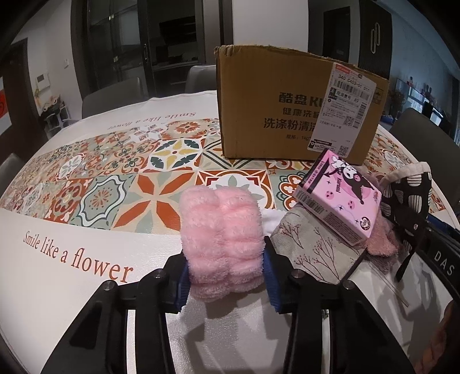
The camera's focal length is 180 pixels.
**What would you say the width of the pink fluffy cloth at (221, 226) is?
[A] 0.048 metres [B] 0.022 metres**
A

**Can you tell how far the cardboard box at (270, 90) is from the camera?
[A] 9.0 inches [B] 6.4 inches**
B

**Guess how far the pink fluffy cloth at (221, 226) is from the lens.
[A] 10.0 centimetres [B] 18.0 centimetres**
A

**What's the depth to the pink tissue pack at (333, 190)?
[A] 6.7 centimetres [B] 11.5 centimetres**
B

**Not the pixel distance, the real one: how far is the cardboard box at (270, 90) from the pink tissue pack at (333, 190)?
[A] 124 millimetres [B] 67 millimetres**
A

